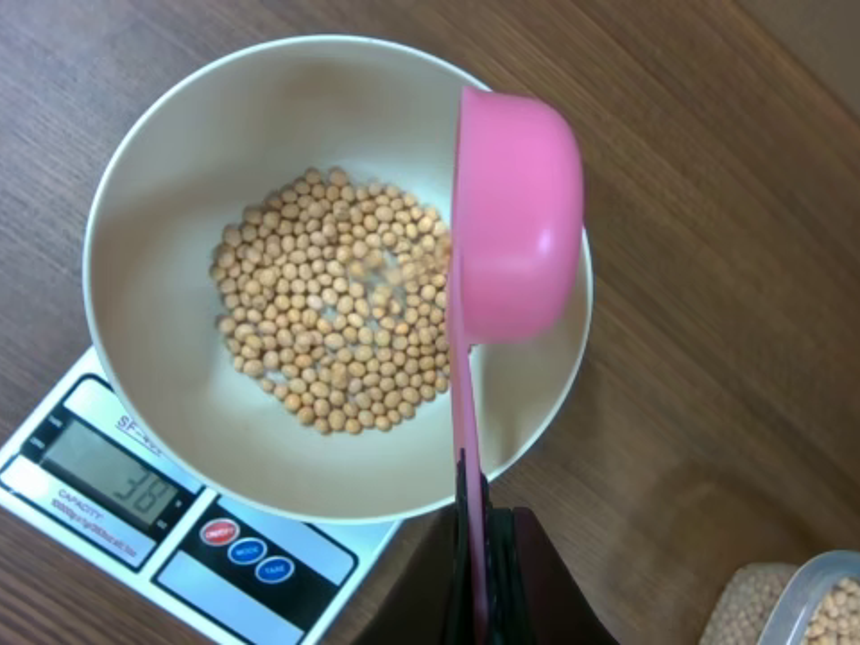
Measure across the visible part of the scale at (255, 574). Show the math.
True size ≈ 15.2 cm
Opposite edges: (25, 421), (344, 602)
Size in the image = sqrt((344 - 25)^2 + (602 - 421)^2) = 367 px
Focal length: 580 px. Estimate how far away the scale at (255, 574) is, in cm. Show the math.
Depth = focal length * true size / size in the image = 580 * 15.2 / 367 = 24.0 cm
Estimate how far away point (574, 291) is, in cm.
22.3
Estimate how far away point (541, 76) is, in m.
0.34
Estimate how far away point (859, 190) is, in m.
0.40
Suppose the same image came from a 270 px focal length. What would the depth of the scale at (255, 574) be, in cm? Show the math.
Depth = focal length * true size / size in the image = 270 * 15.2 / 367 = 11.2 cm
